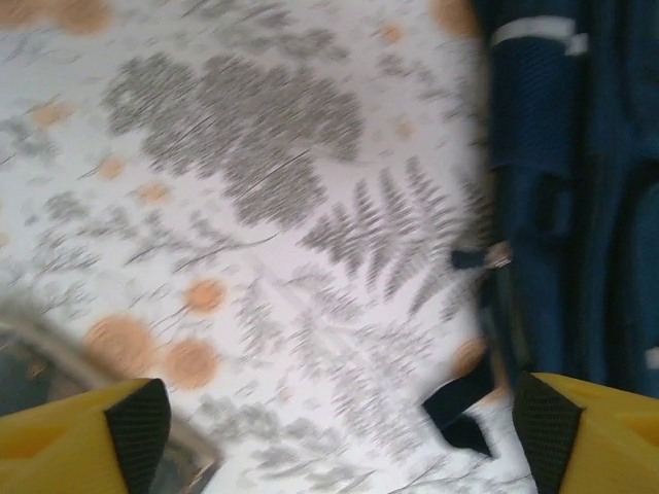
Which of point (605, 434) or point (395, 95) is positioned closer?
point (605, 434)

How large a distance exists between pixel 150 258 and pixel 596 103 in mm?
264

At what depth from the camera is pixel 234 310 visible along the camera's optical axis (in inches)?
9.23

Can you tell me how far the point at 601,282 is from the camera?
207 millimetres

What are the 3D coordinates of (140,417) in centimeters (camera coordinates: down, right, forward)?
(3.6, -4.0, 8.3)

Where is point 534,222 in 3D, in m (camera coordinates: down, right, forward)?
(-0.014, 0.114, 0.224)

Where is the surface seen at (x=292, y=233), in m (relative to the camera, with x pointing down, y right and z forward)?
(-0.009, -0.024, 0.243)

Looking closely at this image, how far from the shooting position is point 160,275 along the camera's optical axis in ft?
0.76

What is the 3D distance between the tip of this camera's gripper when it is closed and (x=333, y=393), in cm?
15.2

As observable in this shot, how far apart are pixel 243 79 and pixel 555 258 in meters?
0.21

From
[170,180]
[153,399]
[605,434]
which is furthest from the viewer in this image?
[170,180]

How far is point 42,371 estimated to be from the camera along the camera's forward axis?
209mm

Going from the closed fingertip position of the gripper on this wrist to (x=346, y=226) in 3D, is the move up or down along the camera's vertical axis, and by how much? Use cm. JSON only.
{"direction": "up", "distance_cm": 4.7}

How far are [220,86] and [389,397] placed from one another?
0.22 m

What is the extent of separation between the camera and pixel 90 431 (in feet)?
0.22

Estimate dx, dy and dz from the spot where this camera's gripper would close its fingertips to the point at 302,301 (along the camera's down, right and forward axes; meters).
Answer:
(-0.002, -0.020, 0.146)

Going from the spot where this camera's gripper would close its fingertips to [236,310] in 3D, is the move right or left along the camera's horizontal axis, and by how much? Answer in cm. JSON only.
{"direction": "left", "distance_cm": 5.8}

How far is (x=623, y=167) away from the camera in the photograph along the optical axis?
0.704 feet

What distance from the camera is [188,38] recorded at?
0.25m

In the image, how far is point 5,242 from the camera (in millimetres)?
223

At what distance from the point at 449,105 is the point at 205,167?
6.38 inches

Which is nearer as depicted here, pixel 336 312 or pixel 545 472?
pixel 545 472

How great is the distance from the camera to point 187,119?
242mm

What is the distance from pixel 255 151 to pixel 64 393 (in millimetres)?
169

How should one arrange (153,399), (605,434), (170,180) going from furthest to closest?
(170,180)
(153,399)
(605,434)

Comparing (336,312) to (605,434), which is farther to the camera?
(336,312)

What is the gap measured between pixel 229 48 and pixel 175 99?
4.7 centimetres
